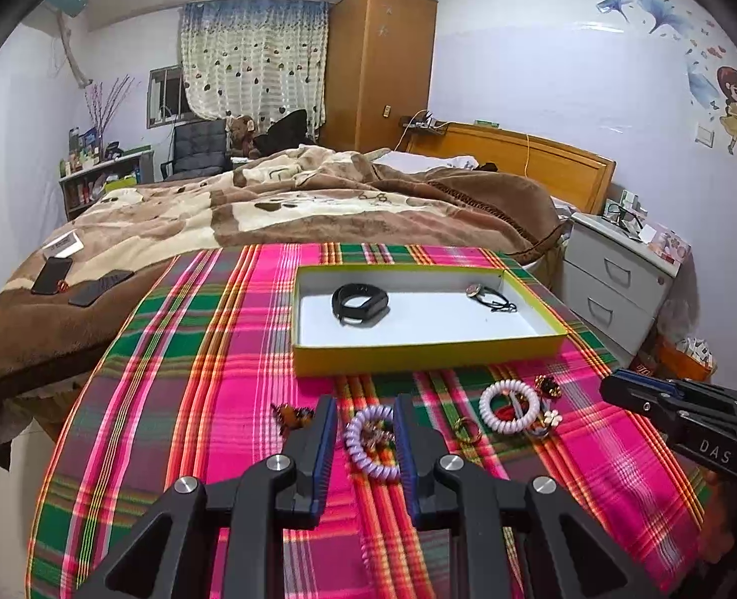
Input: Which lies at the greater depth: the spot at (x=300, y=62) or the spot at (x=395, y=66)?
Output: spot at (x=300, y=62)
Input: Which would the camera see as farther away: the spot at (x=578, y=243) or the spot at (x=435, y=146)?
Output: spot at (x=435, y=146)
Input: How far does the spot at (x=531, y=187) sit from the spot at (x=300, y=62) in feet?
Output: 8
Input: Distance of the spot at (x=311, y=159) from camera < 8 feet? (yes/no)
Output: Yes
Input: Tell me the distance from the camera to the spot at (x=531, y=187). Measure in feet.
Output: 3
